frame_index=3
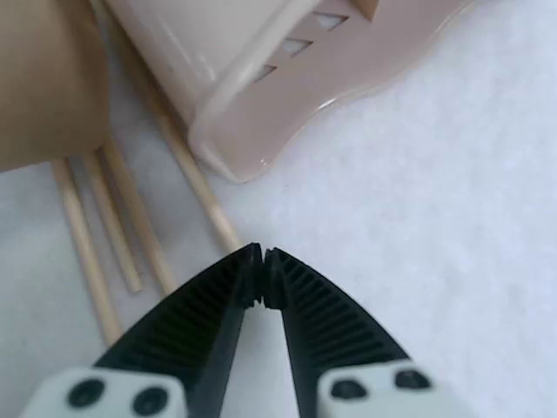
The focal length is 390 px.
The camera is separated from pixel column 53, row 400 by 7.0cm.
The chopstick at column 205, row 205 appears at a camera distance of 13.9cm.
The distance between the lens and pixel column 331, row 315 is 9.7cm.
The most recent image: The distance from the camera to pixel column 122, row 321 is 13.8cm.
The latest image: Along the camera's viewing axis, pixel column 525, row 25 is 13.7cm out.
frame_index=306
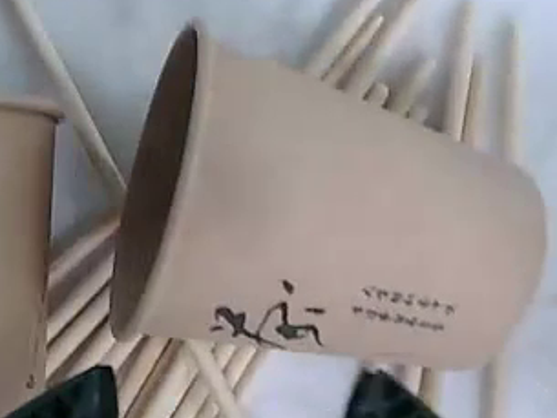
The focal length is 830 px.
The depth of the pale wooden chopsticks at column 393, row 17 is 25.0cm.
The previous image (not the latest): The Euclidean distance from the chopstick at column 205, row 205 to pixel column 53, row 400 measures 7.9cm.
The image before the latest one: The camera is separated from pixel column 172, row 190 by 14.2cm.
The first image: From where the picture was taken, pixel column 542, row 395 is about 12.8cm away.
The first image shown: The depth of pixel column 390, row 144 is 13.9cm.
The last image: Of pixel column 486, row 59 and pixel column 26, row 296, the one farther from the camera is pixel column 486, row 59.
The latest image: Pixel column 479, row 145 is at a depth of 25.2cm.
